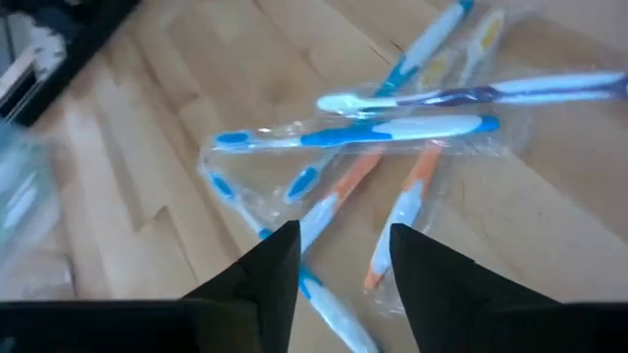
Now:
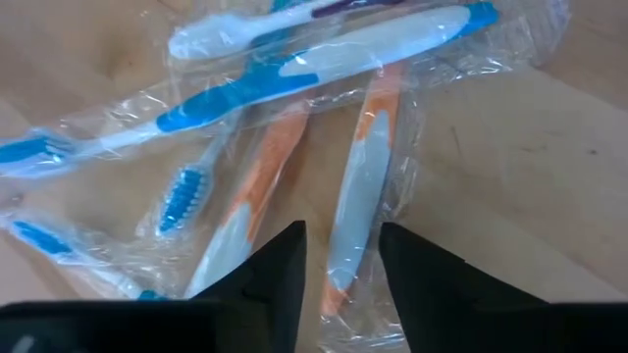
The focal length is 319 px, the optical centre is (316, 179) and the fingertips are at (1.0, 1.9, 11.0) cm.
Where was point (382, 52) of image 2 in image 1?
[429, 130]
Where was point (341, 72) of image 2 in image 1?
[405, 136]
